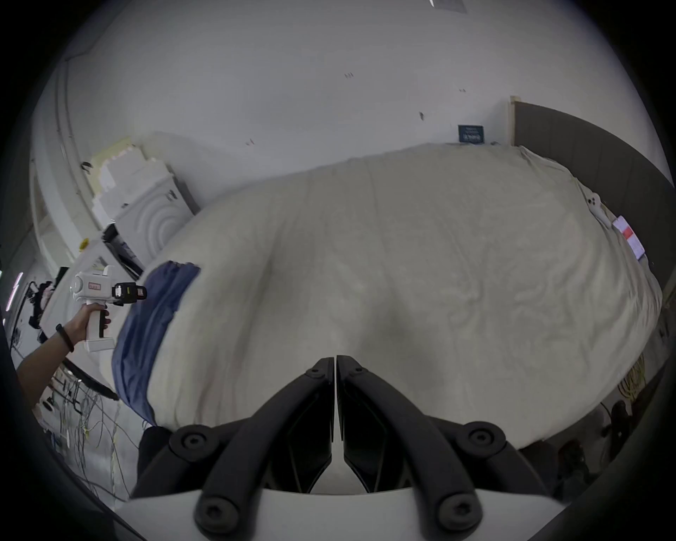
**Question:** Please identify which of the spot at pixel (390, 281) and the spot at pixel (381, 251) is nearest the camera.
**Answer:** The spot at pixel (390, 281).

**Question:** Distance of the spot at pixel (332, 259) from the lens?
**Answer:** Approximately 15.6 inches.

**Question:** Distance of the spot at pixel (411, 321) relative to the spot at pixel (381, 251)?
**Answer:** Approximately 6.2 inches.

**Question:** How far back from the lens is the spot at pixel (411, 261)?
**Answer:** Approximately 13.5 inches.

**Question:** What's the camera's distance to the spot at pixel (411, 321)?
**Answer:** Approximately 10.6 inches.

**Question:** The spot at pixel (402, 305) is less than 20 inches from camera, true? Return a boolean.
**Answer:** True

